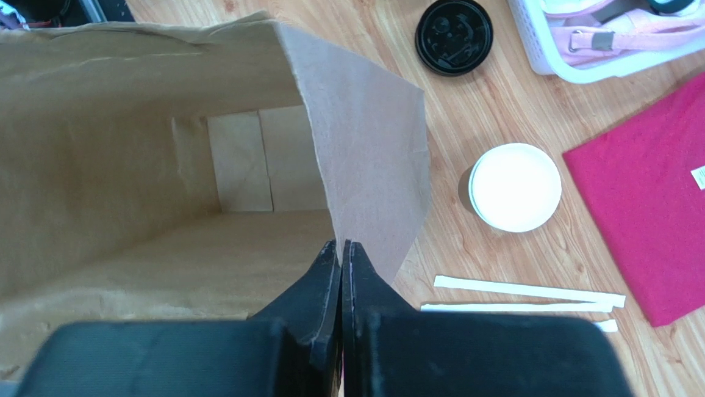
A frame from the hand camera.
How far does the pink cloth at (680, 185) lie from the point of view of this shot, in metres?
roughly 0.487 metres

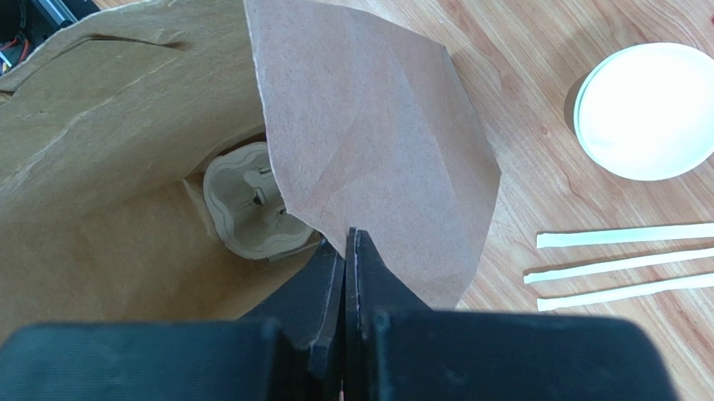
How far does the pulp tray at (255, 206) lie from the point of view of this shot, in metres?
roughly 0.456 metres

